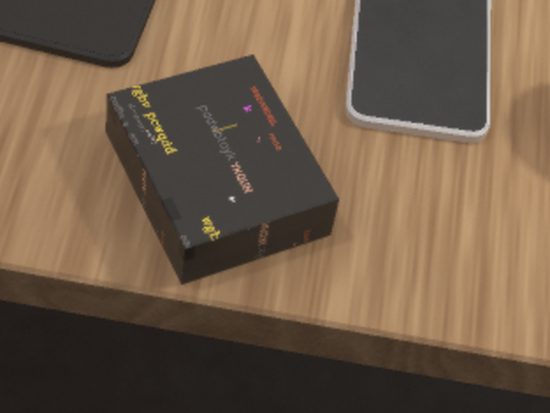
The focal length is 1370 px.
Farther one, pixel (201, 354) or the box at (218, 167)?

Pixel (201, 354)

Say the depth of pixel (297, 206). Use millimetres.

603 mm

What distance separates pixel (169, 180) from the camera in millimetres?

604 mm

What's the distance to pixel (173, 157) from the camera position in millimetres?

612 mm

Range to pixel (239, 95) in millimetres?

637 mm

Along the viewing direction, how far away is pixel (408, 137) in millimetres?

672 mm

